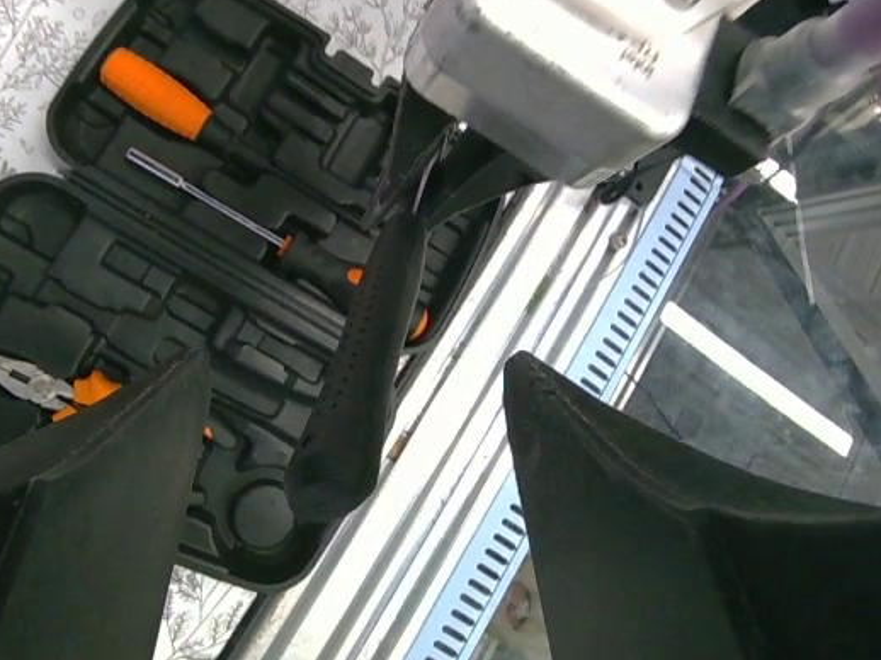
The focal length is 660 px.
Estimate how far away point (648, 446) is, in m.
0.09
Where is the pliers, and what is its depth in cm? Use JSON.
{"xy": [22, 380], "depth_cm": 34.3}
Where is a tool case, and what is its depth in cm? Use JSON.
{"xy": [80, 273], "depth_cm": 35.3}
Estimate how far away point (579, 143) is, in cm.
10.6
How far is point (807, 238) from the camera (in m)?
0.52
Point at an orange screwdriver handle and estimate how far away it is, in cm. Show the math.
Position in the image: (133, 79)
Edge pixels: (106, 61), (202, 125)
Size in the image = sqrt((202 - 106)^2 + (125 - 61)^2) = 115 px
Actual size: about 6.1 cm
Distance from the camera = focal length * actual size / size in the image = 660 * 6.1 / 115 = 35.0 cm
